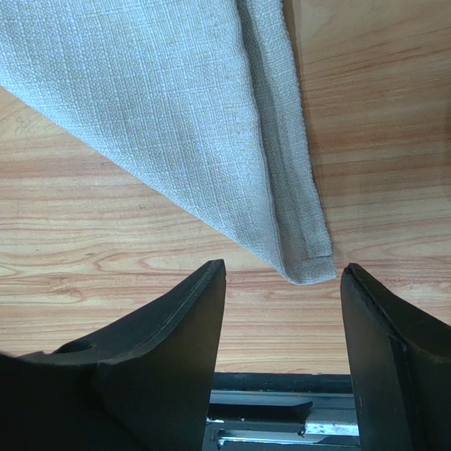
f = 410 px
Q: Tell me how much farther the gripper must advance to line up with the napkin seen at (151, 113). Report lengths in cm.
A: roughly 4.2 centimeters
Q: What's the horizontal offset of the napkin seen at (151, 113) from the tool tip in this view? Report lengths in cm.
A: left 4.7 centimeters
